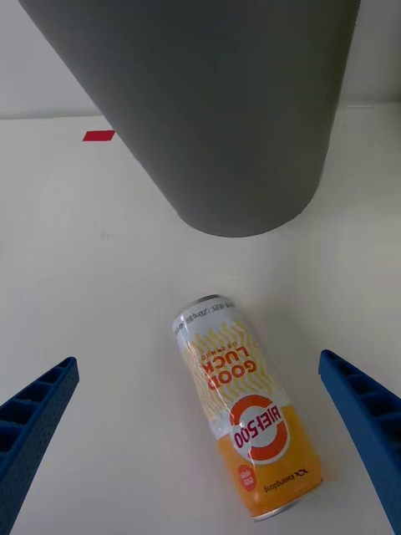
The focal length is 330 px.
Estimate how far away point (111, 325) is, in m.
0.303
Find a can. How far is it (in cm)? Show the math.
Pixel: (259, 435)
Opposite edges: (193, 303), (293, 504)
Size in pixels = √((293 - 193)² + (504 - 303)²) = 225 px
Physical size ≈ 13.0 cm
Distance = focal length · physical size / size in pixels = 330 · 13.0 / 225 = 19.1 cm
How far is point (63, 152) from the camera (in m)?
0.438
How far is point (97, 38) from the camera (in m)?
0.140
